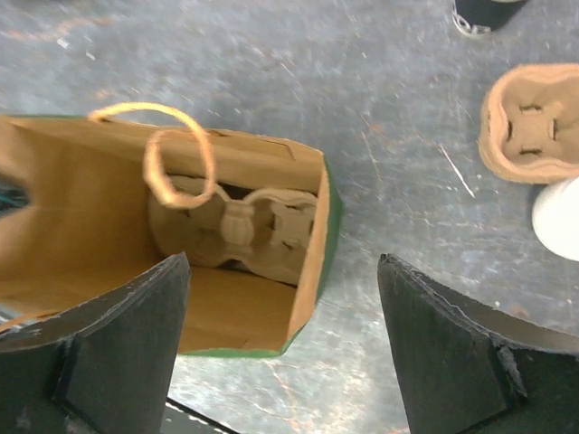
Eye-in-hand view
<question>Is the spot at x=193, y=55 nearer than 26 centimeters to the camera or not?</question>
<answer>No</answer>
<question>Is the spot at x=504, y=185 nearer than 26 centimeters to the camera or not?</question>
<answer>No</answer>
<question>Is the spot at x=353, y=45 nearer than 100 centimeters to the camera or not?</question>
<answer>Yes</answer>
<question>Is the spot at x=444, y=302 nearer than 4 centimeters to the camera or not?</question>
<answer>No</answer>
